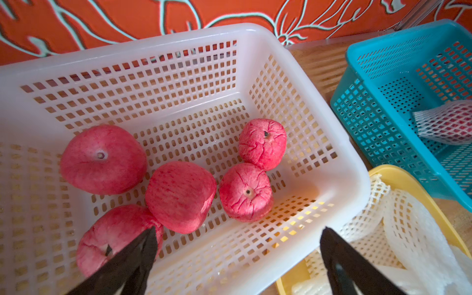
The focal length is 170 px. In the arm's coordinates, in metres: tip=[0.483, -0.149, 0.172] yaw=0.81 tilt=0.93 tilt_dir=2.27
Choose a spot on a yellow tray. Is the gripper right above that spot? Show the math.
Yellow tray: at (397, 178)
Going straight down, the gripper lands at: (222, 231)
Gap right in the image ≈ 0.246 m
Gap up in the image ≈ 0.065 m
Image right, in the arm's axes = (cos(yaw), sin(yaw)) = (cos(0.81), sin(0.81)) = (0.689, 0.724)
Image up, in the arm's axes = (-sin(yaw), cos(yaw)) = (-0.724, 0.689)
Move = gap right × image right + gap up × image up = 0.246 × (0.689, 0.724) + 0.065 × (-0.724, 0.689) = (0.122, 0.223) m
Target = tip + move = (0.483, -0.149) + (0.122, 0.223) = (0.605, 0.074) m
Distance to move = √(0.122² + 0.223²) = 0.254 m
Lined up (within 0.02 m)? 0.254 ≥ 0.02, so no
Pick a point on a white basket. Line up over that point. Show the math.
White basket: at (182, 87)
Going straight down, the gripper lands at: (222, 231)
Gap right in the image ≈ -0.071 m
Gap up in the image ≈ 0.185 m
Image right, in the arm's axes = (cos(yaw), sin(yaw)) = (cos(0.81), sin(0.81)) = (0.689, 0.724)
Image up, in the arm's axes = (-sin(yaw), cos(yaw)) = (-0.724, 0.689)
Move = gap right × image right + gap up × image up = -0.071 × (0.689, 0.724) + 0.185 × (-0.724, 0.689) = (-0.183, 0.076) m
Target = tip + move = (0.483, -0.149) + (-0.183, 0.076) = (0.300, -0.073) m
Distance to move = √((-0.183)² + 0.076²) = 0.198 m
Lined up to begin with (within 0.02 m)? 0.198 ≥ 0.02, so no
